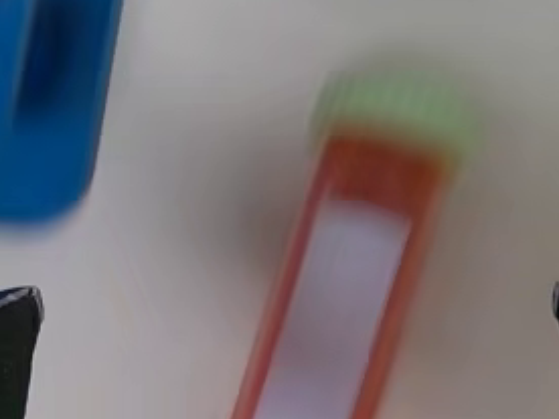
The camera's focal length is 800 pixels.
From the camera's viewpoint, the closer of pixel (264, 375) and pixel (213, 318) is pixel (264, 375).
In this image, the depth of pixel (367, 353) is roughly 159 mm.
The image puts pixel (205, 201) at a depth of 195 mm.
Checking pixel (217, 237) against pixel (393, 213), the one with less depth is pixel (393, 213).
